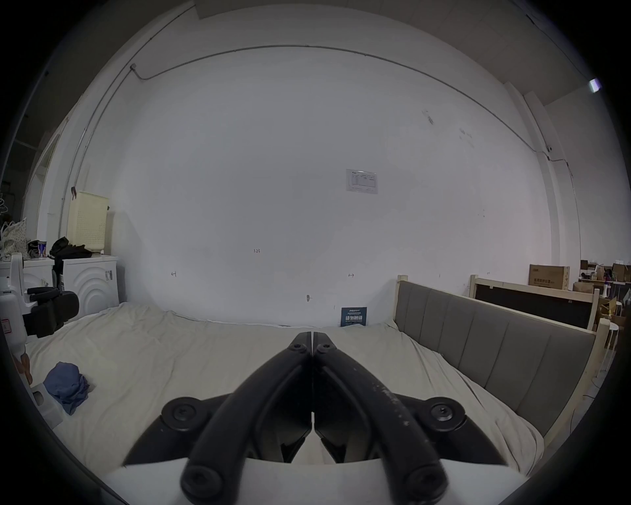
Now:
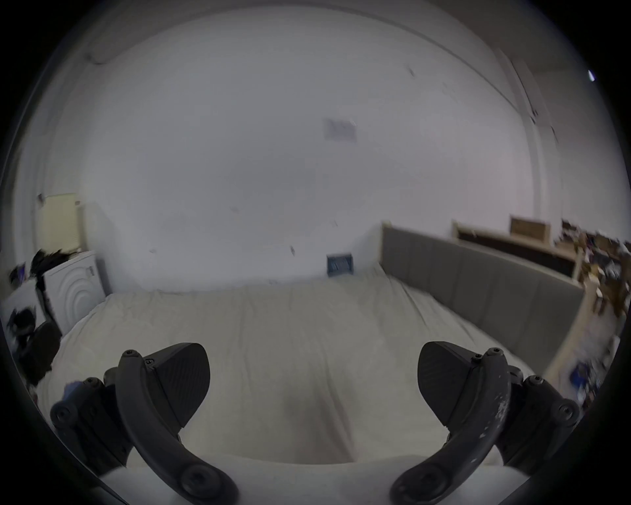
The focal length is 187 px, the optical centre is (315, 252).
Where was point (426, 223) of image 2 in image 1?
[443, 278]
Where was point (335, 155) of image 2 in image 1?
[357, 208]
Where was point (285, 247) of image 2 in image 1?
[301, 294]
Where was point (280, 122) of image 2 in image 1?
[308, 173]
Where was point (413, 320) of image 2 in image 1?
[419, 377]
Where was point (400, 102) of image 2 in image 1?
[421, 156]
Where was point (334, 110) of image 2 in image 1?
[359, 164]
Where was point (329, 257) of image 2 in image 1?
[344, 309]
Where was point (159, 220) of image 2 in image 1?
[185, 247]
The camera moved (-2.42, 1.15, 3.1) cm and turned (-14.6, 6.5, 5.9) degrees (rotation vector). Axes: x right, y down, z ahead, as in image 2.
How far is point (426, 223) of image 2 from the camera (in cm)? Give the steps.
Same point in image 1: (443, 278)
Lens distortion: too large to triangulate
Estimated depth ≈ 133.3 cm
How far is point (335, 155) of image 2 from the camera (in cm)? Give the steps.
Same point in image 1: (357, 208)
Lens distortion: too large to triangulate
Estimated depth ≈ 108.0 cm
